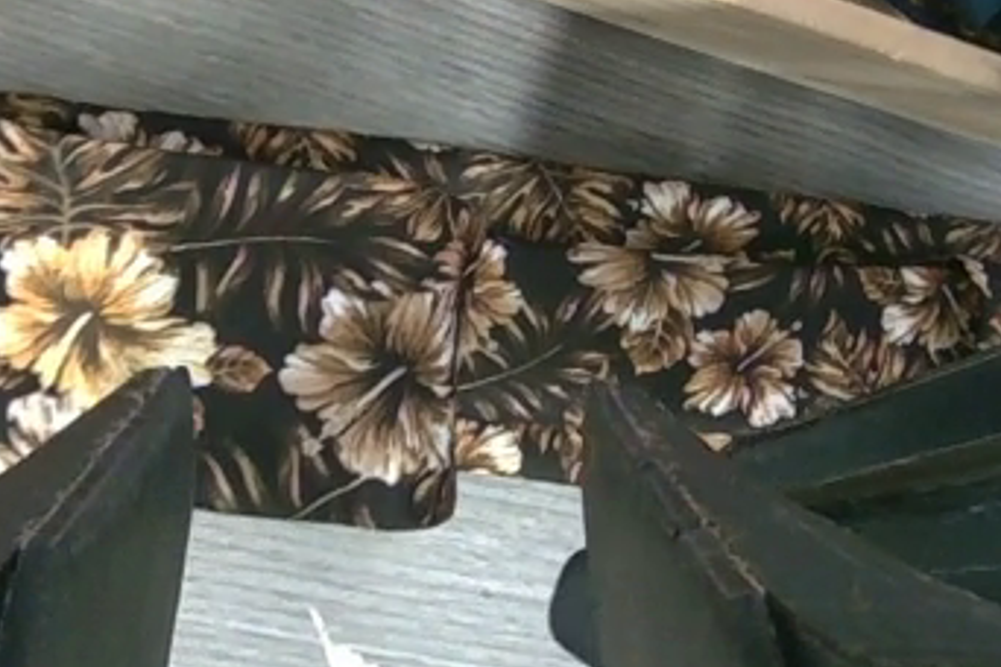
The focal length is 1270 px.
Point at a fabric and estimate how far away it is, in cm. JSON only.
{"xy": [390, 288], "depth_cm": 17.0}
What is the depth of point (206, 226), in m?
0.166
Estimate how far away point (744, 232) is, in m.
0.234
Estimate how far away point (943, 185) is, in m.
0.253
